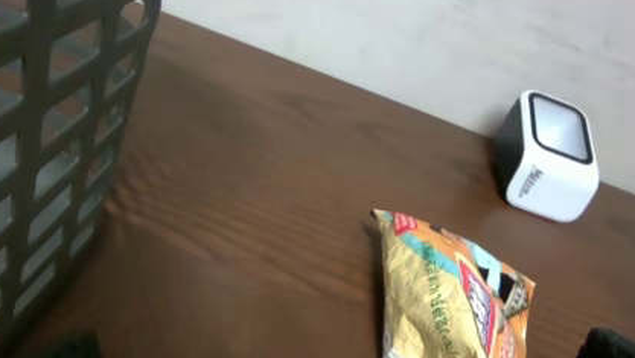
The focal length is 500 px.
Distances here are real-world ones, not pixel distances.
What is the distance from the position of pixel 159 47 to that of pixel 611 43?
0.500 meters

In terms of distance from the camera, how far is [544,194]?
0.491 meters

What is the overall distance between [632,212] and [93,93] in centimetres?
63.3

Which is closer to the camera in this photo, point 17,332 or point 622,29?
point 17,332

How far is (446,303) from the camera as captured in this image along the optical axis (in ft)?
0.869

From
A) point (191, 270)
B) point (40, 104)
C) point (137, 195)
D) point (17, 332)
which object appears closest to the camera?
point (40, 104)

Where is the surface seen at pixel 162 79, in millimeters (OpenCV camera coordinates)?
(-147, -94, 477)

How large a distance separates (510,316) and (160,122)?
0.312m

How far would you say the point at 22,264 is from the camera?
205 millimetres

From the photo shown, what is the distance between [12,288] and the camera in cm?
21.1

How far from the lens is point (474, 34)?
1.850 ft

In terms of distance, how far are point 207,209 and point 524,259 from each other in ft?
0.934

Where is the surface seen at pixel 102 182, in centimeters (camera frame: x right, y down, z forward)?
(-11.3, 0.2, 26.5)

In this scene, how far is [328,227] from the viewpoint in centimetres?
38.7

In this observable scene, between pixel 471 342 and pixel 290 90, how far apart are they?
37.0 centimetres

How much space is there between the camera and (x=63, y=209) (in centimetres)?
23.1

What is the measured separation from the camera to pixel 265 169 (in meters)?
0.419

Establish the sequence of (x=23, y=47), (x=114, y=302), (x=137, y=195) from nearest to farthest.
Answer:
(x=23, y=47)
(x=114, y=302)
(x=137, y=195)

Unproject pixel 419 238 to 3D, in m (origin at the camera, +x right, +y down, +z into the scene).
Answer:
(0.066, 0.038, 0.318)

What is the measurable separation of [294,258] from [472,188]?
0.804 feet

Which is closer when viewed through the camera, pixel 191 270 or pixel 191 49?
pixel 191 270

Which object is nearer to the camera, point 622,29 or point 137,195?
point 137,195

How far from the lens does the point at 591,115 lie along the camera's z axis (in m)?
0.596
